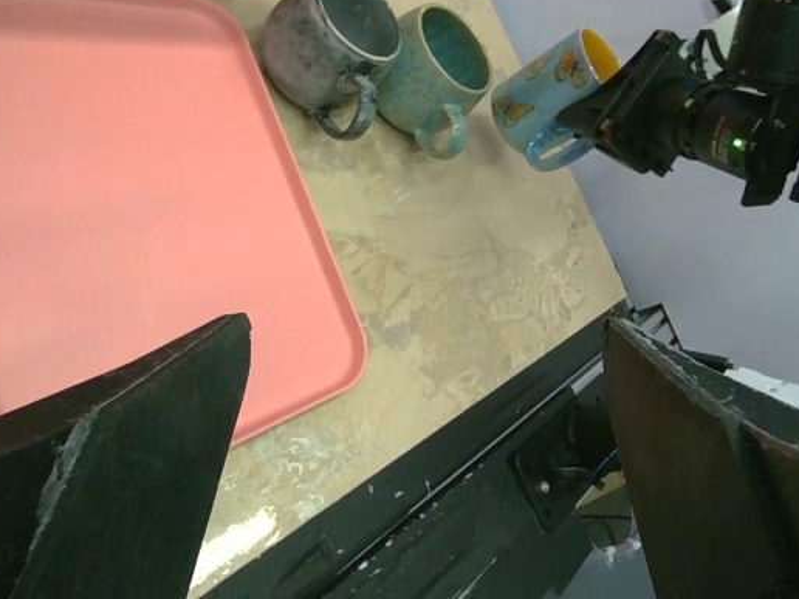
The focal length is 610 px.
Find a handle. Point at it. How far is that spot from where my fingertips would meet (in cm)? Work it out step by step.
Where the fingertips would meet: pixel (424, 332), depth ~ 14.8 cm
Handle: pixel (425, 133), depth ~ 53.6 cm
Ahead = object depth - fingertip depth = 53.6 - 14.8 = 38.8 cm
Right of the fingertips ~ -2.1 cm
Down from the fingertips ~ -11.2 cm
Straight-line distance = sqrt(ahead**2 + right**2 + down**2) = sqrt(38.8**2 + (-2.1)**2 + (-11.2)**2) = 40.4 cm
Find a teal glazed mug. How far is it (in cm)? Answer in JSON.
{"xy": [438, 79], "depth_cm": 50.3}
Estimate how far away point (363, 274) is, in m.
0.469
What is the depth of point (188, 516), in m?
0.112
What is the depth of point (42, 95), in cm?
34.5
